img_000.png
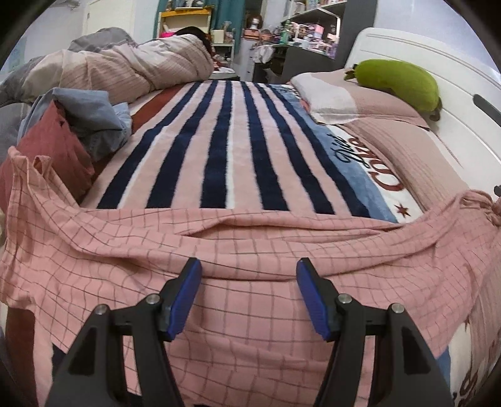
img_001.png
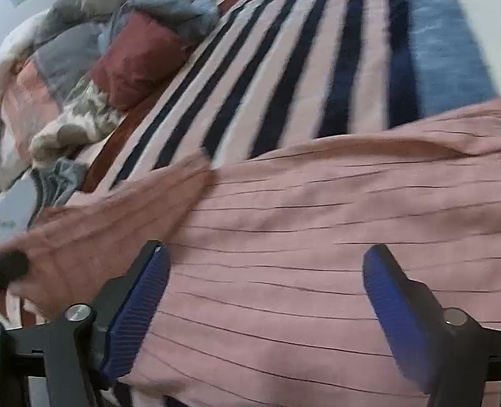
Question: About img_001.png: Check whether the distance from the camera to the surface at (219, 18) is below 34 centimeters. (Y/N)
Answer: N

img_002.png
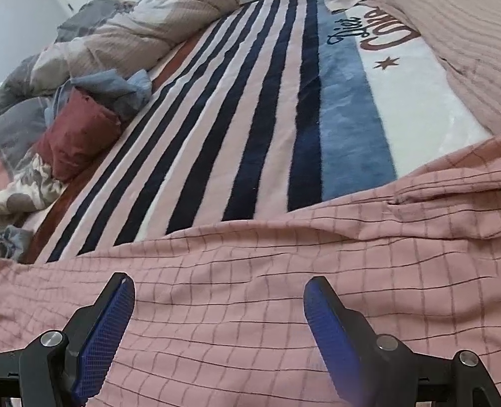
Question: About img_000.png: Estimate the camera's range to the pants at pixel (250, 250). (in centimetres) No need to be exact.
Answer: 15

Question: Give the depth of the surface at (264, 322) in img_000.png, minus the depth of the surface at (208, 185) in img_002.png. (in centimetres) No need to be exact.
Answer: -21

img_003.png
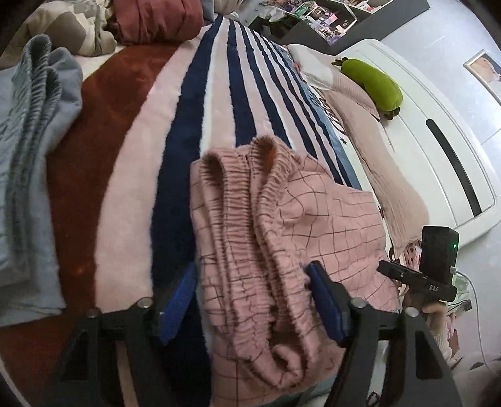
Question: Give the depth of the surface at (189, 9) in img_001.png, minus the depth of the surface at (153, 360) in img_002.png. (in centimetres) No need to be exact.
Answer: 38

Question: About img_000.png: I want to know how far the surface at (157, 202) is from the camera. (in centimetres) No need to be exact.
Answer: 21

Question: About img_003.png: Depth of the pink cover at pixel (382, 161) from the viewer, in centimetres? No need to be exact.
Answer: 53

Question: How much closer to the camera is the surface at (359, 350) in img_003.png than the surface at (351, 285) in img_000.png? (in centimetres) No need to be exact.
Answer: 10

